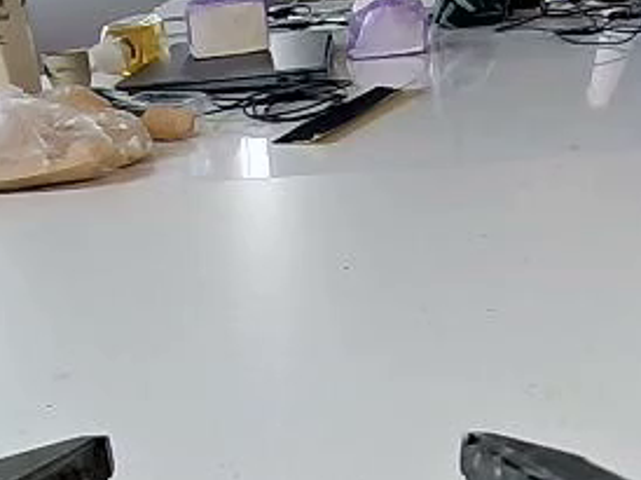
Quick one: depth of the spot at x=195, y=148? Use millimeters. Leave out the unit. 665
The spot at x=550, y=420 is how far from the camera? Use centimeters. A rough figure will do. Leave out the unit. 26
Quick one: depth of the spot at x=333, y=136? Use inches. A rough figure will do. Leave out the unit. 26
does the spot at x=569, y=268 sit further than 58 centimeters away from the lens no
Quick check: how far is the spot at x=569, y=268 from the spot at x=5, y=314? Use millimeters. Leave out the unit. 294
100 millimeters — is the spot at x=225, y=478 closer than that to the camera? no
